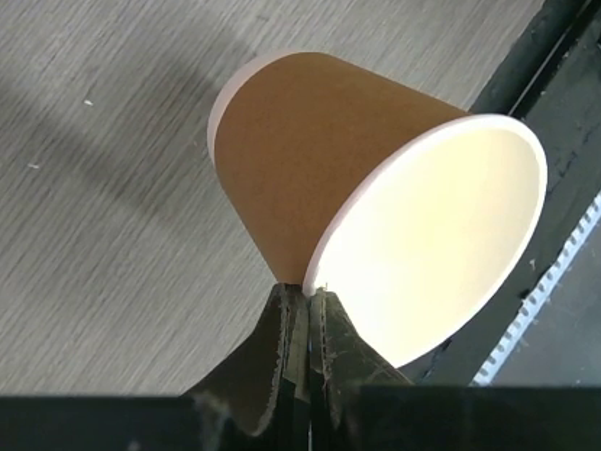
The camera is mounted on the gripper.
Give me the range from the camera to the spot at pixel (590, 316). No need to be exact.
Roughly 463 millimeters
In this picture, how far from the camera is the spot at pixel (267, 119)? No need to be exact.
Roughly 171 millimeters
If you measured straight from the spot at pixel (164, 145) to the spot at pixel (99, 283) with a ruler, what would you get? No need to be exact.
Roughly 70 millimeters
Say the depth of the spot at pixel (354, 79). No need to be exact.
Roughly 170 millimeters
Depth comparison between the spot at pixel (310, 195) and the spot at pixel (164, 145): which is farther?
The spot at pixel (164, 145)
